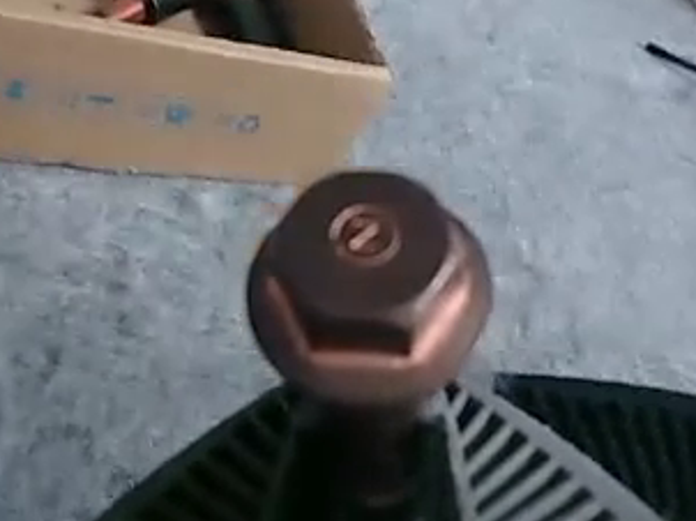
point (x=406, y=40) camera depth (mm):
424
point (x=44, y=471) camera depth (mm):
240
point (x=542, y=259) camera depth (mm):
372
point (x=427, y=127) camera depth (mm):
392
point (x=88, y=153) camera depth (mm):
298
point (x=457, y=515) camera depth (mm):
101
